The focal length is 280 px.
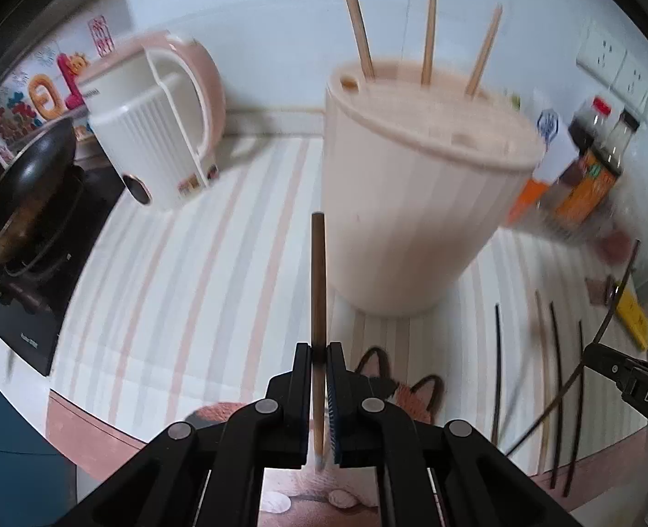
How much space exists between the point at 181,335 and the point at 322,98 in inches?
15.07

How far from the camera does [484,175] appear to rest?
11.3 cm

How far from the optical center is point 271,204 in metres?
0.363

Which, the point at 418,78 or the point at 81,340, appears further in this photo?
the point at 81,340

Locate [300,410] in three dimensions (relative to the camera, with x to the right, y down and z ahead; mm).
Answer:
(-7, 43, 75)

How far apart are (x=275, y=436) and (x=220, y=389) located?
21.9cm

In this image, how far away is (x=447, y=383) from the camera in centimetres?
25.2

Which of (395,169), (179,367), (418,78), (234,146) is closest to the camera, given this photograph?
(395,169)

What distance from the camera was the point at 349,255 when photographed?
220 millimetres

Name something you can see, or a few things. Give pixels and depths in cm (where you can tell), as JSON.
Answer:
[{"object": "cream utensil holder", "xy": [411, 186], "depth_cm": 13.3}, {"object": "wok", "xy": [24, 190]}, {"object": "wooden chopstick", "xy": [319, 287], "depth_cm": 13.5}]

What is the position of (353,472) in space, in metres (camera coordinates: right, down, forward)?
(0.029, 0.194, 0.208)

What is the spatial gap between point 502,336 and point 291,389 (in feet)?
0.962

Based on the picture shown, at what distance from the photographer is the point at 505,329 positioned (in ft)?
0.913

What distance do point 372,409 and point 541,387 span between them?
319mm

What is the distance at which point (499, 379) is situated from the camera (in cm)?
25.0

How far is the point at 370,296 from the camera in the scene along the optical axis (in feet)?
0.827

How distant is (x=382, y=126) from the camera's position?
4.59 inches

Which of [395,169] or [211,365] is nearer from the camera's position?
[395,169]
